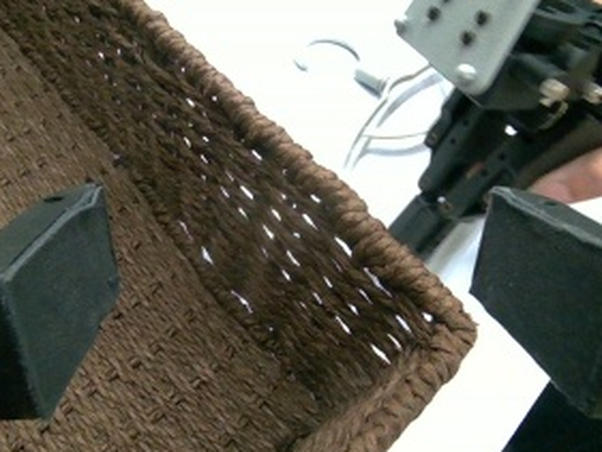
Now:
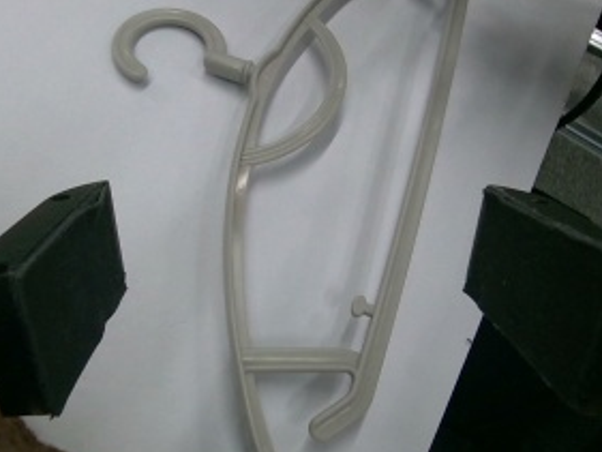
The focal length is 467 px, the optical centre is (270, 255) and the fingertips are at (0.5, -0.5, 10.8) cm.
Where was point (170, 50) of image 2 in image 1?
[327, 52]
